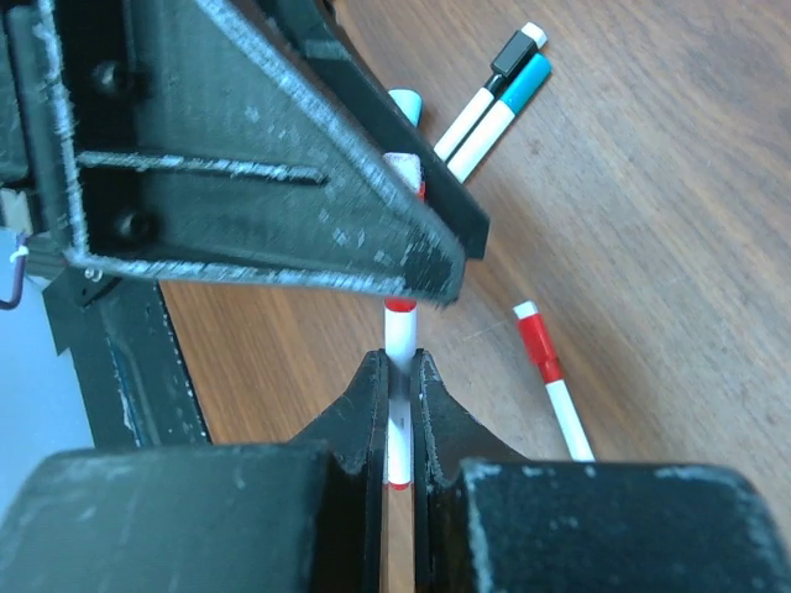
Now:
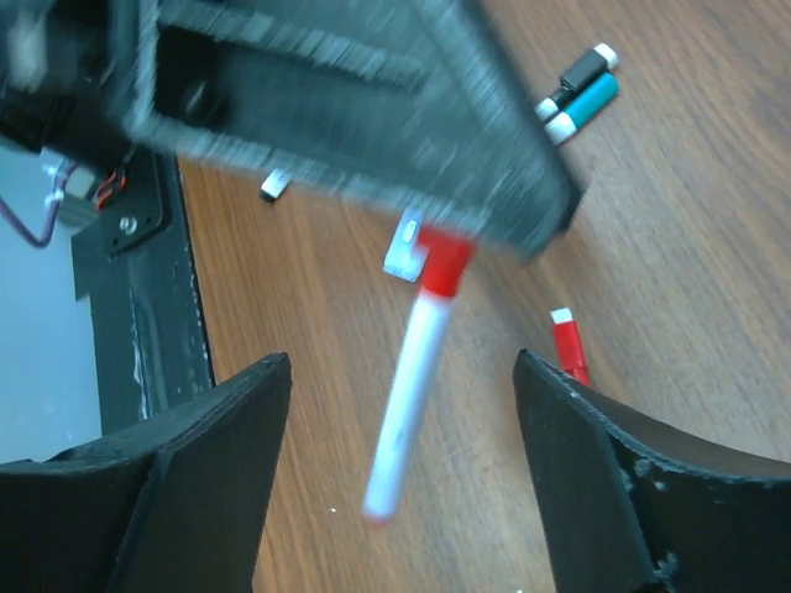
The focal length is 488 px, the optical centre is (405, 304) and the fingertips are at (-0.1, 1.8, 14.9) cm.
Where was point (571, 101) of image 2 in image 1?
[505, 88]
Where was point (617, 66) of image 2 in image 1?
[546, 44]
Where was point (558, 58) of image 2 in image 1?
[487, 43]
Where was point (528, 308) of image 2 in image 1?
[492, 305]
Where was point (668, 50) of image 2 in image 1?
[595, 20]
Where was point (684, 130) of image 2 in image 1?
[622, 102]
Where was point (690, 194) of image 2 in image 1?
[636, 168]
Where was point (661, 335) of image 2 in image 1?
[626, 315]
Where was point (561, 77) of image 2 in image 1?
[492, 64]
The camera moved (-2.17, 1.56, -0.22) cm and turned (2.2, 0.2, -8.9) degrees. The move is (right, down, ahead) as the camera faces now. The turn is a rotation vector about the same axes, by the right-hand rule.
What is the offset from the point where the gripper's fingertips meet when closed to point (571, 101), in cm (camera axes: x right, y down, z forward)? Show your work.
In image 1: (505, 88)
Lens distortion: small
Corrected for the turn = (505, 88) rotated by (-2.2, -0.2, 8.9) degrees = (532, 128)
Parallax in x = 532 - 571 = -39 px
Pixels from centre = 532 - 405 = 127 px
Depth = (focal length * move right - pixels from centre * move ahead) / parallax = (488 * (-2.17) - 127 * (-0.22)) / (-39) = (-1058.96 - (-27.94)) / (-39) = -1031.02 / (-39) = 26.4 cm
Right of the camera ~ 9.1 cm
Down from the camera ~ -11.1 cm
From the fingertips = (right, down, depth) - fingertips = (9.1, -11.1, 26.4) - (-0.1, 1.8, 14.9) = (9.2, -12.9, 11.5) cm
Between the fingers? no
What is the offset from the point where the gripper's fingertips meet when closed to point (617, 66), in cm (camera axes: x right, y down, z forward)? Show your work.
In image 1: (546, 44)
Lens distortion: small
Corrected for the turn = (546, 44) rotated by (-2.2, -0.2, 8.9) degrees = (578, 92)
Parallax in x = 578 - 617 = -39 px
Pixels from centre = 578 - 405 = 173 px
Depth = (focal length * move right - pixels from centre * move ahead) / parallax = (488 * (-2.17) - 173 * (-0.22)) / (-39) = (-1058.96 - (-38.06)) / (-39) = -1020.9 / (-39) = 26.2 cm
Right of the camera ~ 11.5 cm
Down from the camera ~ -13.0 cm
From the fingertips = (right, down, depth) - fingertips = (11.5, -13.0, 26.2) - (-0.1, 1.8, 14.9) = (11.6, -14.8, 11.3) cm
Between the fingers? no
